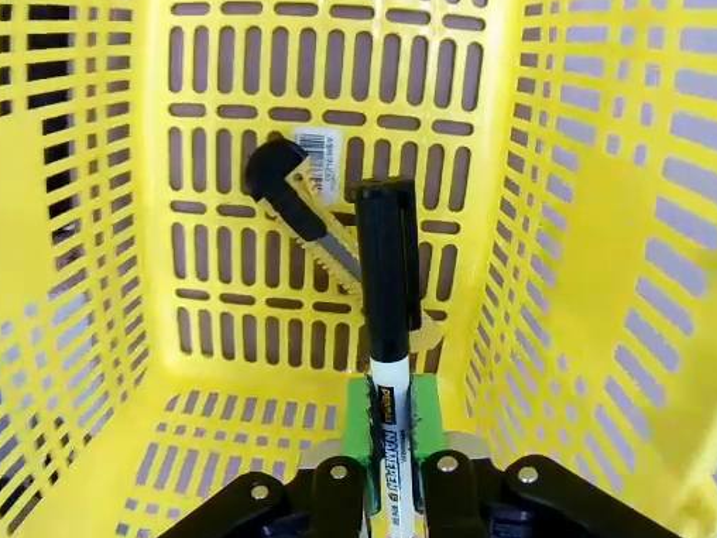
Am I right that the yellow-and-black utility knife located at x=298, y=204 is closer to the camera than the black cap located at x=387, y=290, or not? Return a boolean.
False
Am I right that the spot at x=589, y=82 is closer to the camera than the spot at x=188, y=132, or not? Return a boolean.
True
Am I right that the spot at x=373, y=26 is closer to the camera than the spot at x=268, y=444, or not? Return a boolean.
True
Am I right that the spot at x=30, y=500 is closer to the camera than the spot at x=446, y=117, or not? Return a boolean.
True
how far apart the yellow-and-black utility knife located at x=298, y=204 and the black cap located at x=387, y=290
No need to be exact. Answer in a sentence.
The distance is about 5 inches.
The spot at x=188, y=132 to the spot at x=30, y=500, how far? No need to be exact. Answer in a sentence.
I get 8 inches.
How far apart are the spot at x=589, y=82 and the spot at x=268, y=444 in real space, point to point? No need to be exact. Tell me briefly.
About 9 inches, straight-line.
